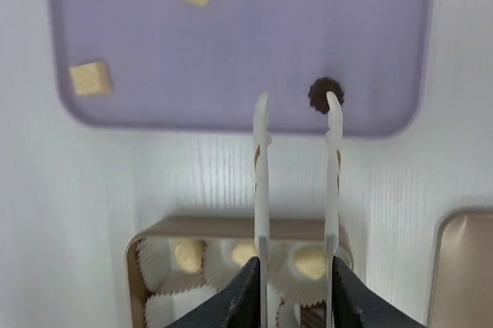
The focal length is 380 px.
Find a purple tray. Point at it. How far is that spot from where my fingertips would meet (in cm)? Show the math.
Where the fingertips would meet: pixel (295, 265), depth ~ 14.9 cm
Purple tray: pixel (190, 67), depth ~ 32.3 cm
Forward = object depth - fingertip depth = 32.3 - 14.9 = 17.4 cm
Right of the fingertips ~ -9.1 cm
Down from the fingertips ~ -14.4 cm
Distance = sqrt(forward**2 + right**2 + down**2) = sqrt(17.4**2 + (-9.1)**2 + (-14.4)**2) = 24.4 cm
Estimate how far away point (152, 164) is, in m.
0.34
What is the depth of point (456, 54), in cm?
31.2
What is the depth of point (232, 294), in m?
0.11
